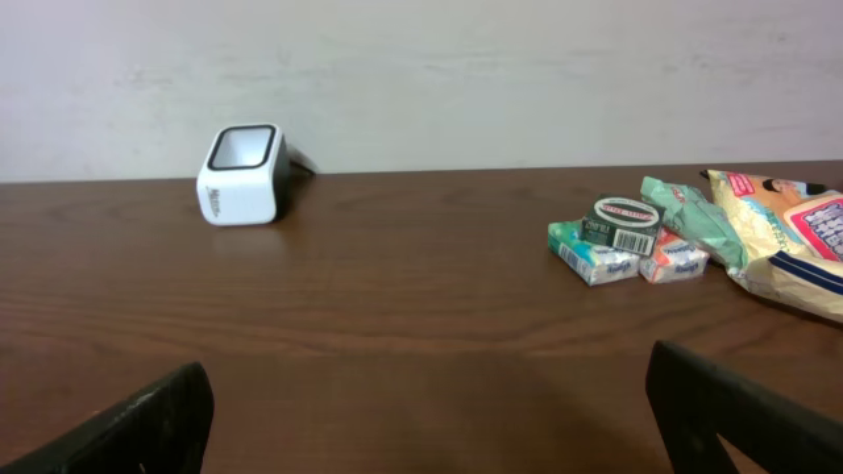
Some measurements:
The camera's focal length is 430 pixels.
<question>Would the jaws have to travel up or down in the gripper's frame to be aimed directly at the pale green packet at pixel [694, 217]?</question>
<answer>down</answer>
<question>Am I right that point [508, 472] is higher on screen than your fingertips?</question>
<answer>no</answer>
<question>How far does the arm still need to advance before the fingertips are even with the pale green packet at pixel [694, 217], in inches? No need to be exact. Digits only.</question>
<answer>12</answer>
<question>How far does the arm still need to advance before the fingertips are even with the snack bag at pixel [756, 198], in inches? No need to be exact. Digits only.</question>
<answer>12</answer>
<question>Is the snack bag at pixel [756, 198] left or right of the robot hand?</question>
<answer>right</answer>
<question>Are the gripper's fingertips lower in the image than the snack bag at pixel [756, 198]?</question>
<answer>yes</answer>
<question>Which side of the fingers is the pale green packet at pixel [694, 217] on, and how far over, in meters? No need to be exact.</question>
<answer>right: 0.26</answer>
